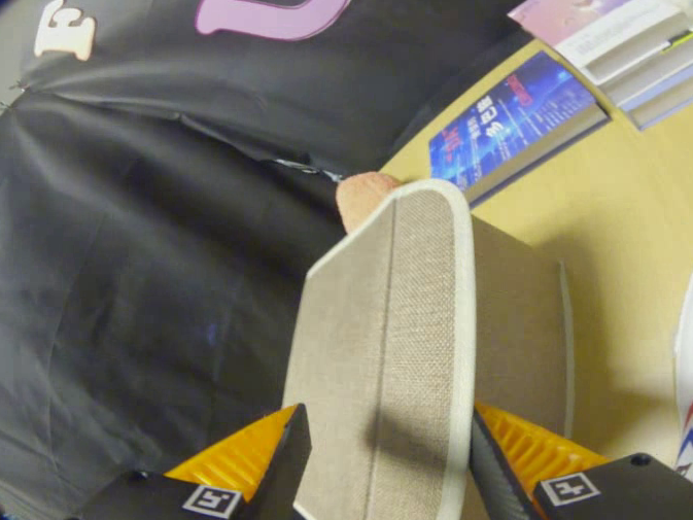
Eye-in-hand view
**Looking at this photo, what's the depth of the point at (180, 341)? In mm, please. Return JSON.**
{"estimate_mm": 664}

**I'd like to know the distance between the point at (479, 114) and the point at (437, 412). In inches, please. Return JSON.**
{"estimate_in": 17.8}

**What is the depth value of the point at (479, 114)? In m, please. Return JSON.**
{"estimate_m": 0.413}

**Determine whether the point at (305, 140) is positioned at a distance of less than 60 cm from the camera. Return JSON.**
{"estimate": false}

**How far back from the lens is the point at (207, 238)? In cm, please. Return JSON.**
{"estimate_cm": 77.1}

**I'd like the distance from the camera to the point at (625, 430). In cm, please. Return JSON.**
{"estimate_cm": 15.8}

